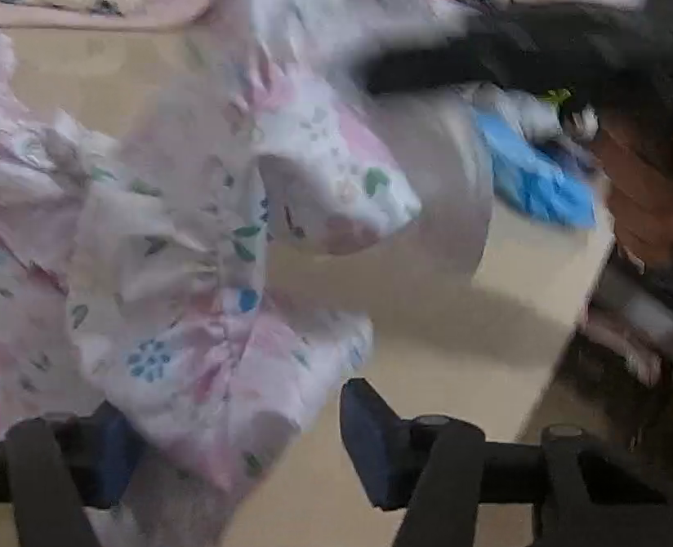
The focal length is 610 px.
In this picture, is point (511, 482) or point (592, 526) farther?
point (511, 482)

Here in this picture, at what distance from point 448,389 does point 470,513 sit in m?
0.195

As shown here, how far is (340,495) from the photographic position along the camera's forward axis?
0.191 m

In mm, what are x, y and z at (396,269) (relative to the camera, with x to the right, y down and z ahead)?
(34, -2, 343)

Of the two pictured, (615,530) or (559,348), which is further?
(559,348)

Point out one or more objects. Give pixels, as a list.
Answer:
- floral garment [119,230]

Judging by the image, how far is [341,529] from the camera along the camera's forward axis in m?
0.179

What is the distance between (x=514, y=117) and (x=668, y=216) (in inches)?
19.48

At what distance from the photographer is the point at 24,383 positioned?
156 millimetres

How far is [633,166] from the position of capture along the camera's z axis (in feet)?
0.735

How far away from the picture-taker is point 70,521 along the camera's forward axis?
67 millimetres

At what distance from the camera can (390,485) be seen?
106 mm

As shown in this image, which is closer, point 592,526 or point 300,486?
point 592,526

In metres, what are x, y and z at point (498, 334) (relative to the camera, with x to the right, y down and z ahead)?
(0.091, 0.034, 0.331)

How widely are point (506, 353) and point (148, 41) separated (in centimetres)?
43.8

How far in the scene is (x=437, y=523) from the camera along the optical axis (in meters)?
0.074

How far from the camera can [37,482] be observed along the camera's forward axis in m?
0.074

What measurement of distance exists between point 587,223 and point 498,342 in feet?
0.942
